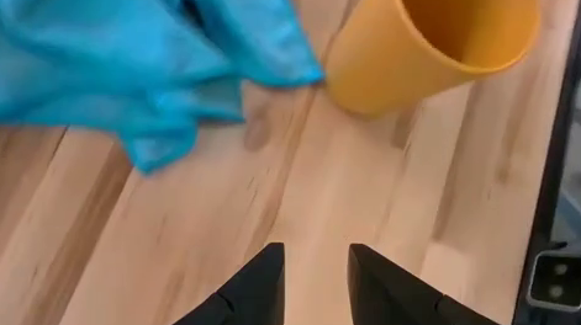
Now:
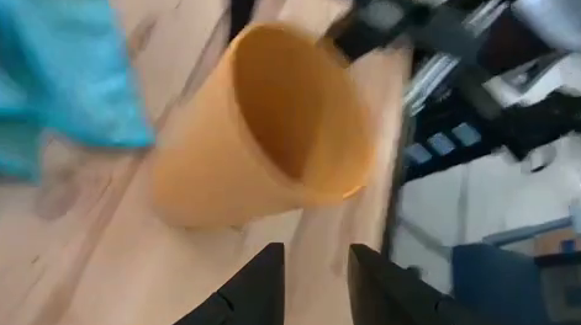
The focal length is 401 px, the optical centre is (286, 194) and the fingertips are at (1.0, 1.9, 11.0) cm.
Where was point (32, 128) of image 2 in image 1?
[234, 81]
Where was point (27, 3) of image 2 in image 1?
out of view
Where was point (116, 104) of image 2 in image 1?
[289, 48]
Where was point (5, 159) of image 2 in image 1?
[222, 108]
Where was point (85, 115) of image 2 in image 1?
[268, 63]
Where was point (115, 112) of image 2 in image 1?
[289, 56]
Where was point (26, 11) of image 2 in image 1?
out of view
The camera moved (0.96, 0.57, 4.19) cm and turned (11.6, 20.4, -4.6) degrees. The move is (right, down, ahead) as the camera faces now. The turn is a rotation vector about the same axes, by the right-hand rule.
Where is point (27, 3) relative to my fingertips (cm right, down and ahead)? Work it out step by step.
In image 1: out of view, so can't triangulate
Depth ≈ 21.0 cm
Right of the camera ≈ -13.7 cm
Down from the camera ≈ -10.2 cm
From the fingertips = (right, down, depth) − fingertips = (-13.7, -10.2, 21.0) − (1.0, 1.9, 11.0) = (-14.7, -12.1, 10.0) cm
Between the fingers? no
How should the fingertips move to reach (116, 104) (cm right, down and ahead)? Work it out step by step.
In image 1: (289, 48)
Lens distortion: small
Without the rotation = (289, 48) rotated by (-11.6, -20.4, 4.6) degrees = (153, 125)
Shift in x = 153 − 116 = 37 px
Pixels from centre = 153 − 286 = -133 px
Depth = (focal length × move right − pixels from centre × move ahead) / shift = (401 × 0.96 − (-133) × 4.19) / 37 = (384.96 − (-557.27)) / 37 = 942.23 / 37 = 25.5 cm
Right of the camera = (x − centre x) × depth / focal length = (116 − 286) × 25.5 / 401 = -10.8 cm
Down from the camera = (y − centre y) × depth / focal length = (104 − 194) × 25.5 / 401 = -5.7 cm
From the fingertips = (right, down, depth) − fingertips = (-10.8, -5.7, 25.5) − (1.0, 1.9, 11.0) = (-11.8, -7.6, 14.5) cm
Between the fingers? no
